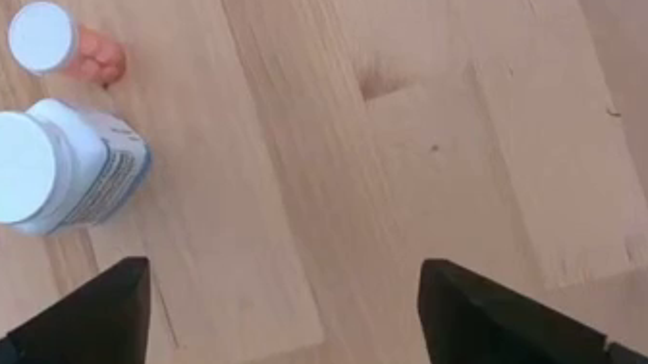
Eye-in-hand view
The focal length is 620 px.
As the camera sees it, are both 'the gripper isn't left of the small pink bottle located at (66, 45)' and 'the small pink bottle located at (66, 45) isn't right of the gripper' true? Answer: yes
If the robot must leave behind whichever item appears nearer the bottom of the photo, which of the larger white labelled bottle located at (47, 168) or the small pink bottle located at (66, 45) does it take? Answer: the small pink bottle
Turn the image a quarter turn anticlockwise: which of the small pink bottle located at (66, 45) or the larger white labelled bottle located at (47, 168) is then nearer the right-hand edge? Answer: the larger white labelled bottle
